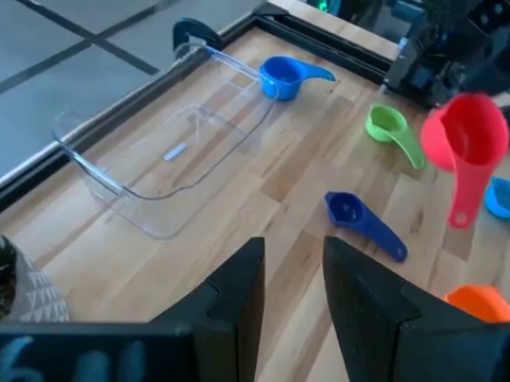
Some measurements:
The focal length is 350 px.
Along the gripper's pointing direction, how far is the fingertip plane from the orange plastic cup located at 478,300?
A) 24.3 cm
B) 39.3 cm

A)

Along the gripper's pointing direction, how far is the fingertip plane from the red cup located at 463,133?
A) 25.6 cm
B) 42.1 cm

A)

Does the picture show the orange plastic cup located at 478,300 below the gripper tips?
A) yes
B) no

A)

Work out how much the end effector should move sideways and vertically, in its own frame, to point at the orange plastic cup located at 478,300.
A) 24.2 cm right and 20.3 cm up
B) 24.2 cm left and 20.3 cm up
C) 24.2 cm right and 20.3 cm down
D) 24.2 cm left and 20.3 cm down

C)

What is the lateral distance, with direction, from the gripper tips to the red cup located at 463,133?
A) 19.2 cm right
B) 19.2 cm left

A)

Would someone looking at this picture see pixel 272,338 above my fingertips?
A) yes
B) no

B)

